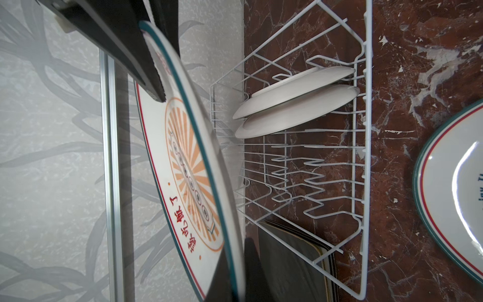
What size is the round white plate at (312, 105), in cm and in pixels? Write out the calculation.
Real size ≈ 17.7 cm
Edges: (235, 135), (357, 88)
Apparent size = √((357 − 235)² + (135 − 88)²) = 131 px
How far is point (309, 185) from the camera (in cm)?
37.0
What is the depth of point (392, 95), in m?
0.24
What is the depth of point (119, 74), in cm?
45.6
